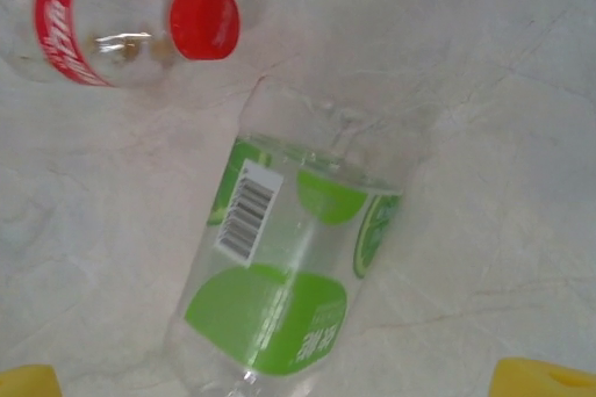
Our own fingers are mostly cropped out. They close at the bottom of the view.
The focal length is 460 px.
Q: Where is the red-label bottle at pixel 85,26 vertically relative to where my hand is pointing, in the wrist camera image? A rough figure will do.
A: up by 6 centimetres
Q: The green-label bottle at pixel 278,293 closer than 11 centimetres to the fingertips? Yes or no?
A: yes
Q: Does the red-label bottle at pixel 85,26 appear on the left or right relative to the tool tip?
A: left
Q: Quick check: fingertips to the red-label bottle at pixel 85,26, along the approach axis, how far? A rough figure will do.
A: about 15 centimetres
